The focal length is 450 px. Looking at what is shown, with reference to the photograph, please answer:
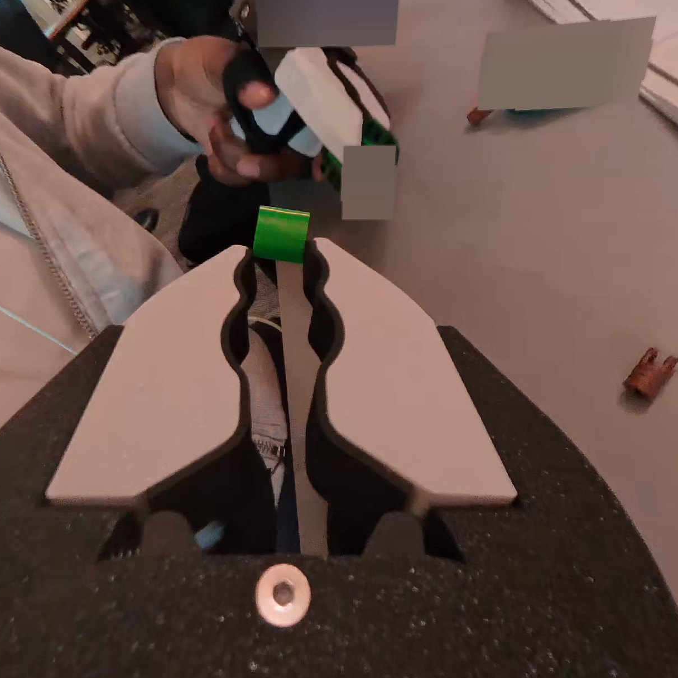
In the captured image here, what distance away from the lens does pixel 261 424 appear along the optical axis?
0.809 feet

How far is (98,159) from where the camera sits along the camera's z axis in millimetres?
321

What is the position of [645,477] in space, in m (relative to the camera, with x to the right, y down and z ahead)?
(0.080, 0.036, 0.138)

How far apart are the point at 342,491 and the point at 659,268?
14.0 centimetres

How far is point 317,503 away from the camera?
18.0 cm

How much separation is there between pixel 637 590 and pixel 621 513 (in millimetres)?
10

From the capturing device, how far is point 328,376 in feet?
0.273

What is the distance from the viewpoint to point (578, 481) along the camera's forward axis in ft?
0.240

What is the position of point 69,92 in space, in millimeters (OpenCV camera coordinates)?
(-210, -190, 304)

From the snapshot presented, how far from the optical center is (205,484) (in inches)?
2.72

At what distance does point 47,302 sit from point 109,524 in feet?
0.640

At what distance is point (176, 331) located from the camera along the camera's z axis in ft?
0.292

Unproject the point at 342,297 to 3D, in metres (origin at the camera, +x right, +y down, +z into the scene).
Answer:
(0.000, -0.010, 0.103)

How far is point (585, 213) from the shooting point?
7.05 inches

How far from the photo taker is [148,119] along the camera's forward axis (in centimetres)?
27.6
